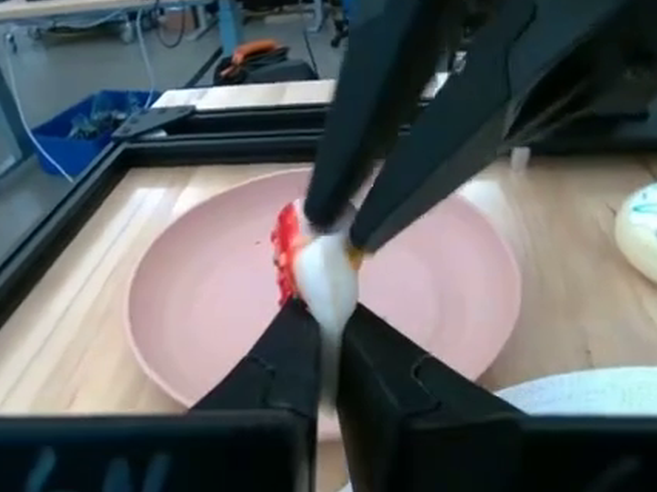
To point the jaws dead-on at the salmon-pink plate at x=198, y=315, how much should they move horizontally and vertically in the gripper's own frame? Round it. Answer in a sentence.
It's 0.05 m left and 0.08 m down in the gripper's frame.
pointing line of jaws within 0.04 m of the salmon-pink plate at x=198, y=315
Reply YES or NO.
NO
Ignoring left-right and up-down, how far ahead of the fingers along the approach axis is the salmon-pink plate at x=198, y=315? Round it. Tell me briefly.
0.14 m more.
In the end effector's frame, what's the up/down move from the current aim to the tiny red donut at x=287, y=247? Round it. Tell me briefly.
A correction of 0.02 m up.
